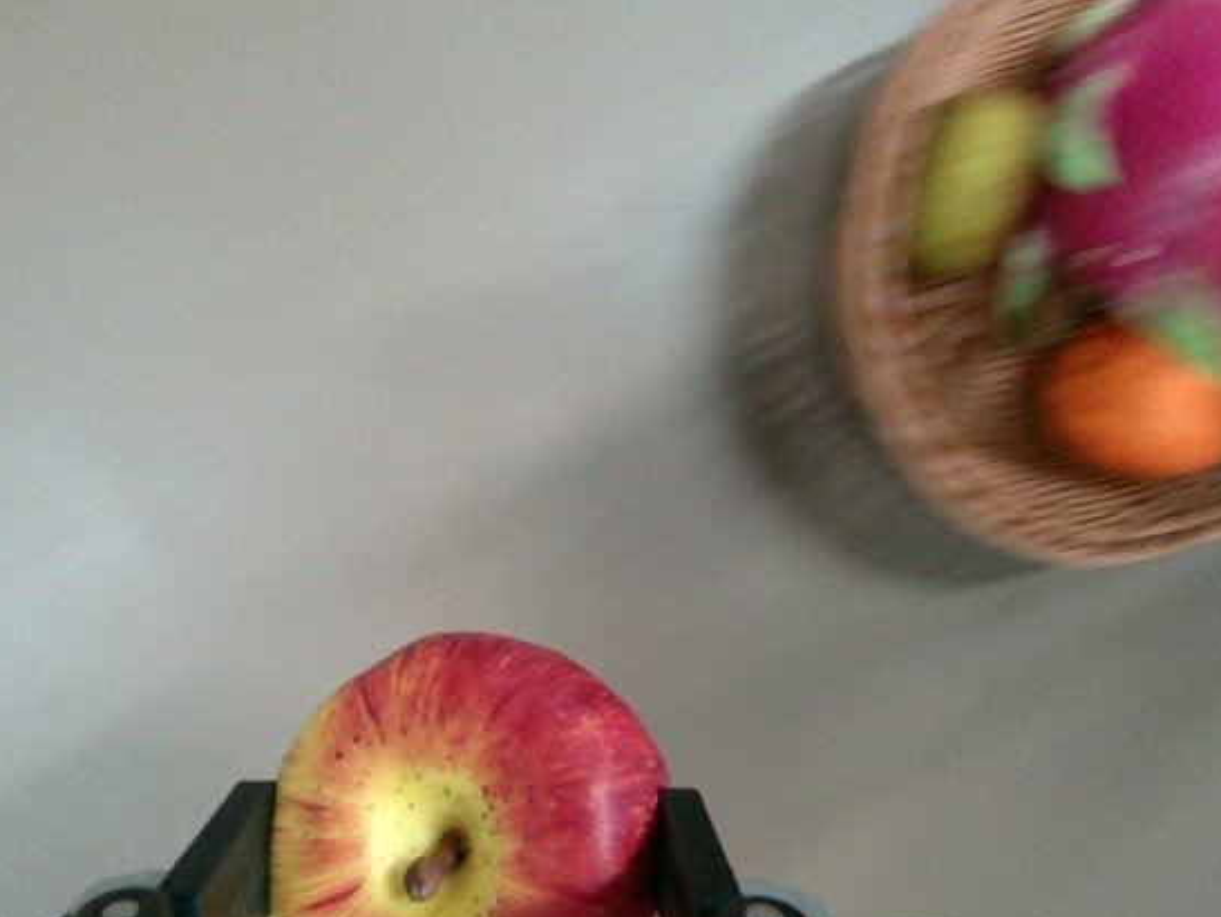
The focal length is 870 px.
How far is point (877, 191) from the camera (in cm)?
30.8
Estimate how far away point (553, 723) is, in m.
0.140
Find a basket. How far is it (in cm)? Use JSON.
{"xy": [940, 383], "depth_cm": 36.1}
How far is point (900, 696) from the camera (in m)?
0.407
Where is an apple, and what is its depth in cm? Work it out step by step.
Position in the image: (461, 835)
Endpoints: (273, 826), (651, 863)
Size in pixels = √((651 - 273)² + (863 - 826)²) = 380 px
True size ≈ 6.2 cm
Depth = focal length × true size / size in pixels = 870 × 6.2 / 380 = 14.2 cm
